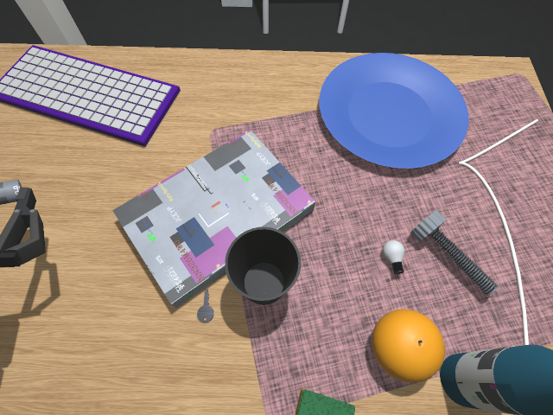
Query: How far does the bulb located at (394, 255) lie from the point of view of this shot, in centimetres? A rough figure will do.
Result: 47
Query: How far does the keyboard located at (87, 94) lie from the point of view of this shot, in centimetres? A rough figure will do.
Result: 60
Query: How far does the plate located at (394, 110) lie from the point of view of this shot, in centimetres? A rough figure will do.
Result: 61
Query: How far does the bolt located at (452, 250) lie from the point of view of this shot, in centimetres? A rough figure will do.
Result: 47
Query: How far does the spot at (386, 88) lie from the point of view of this shot, in centimetres? A rough figure will do.
Result: 63
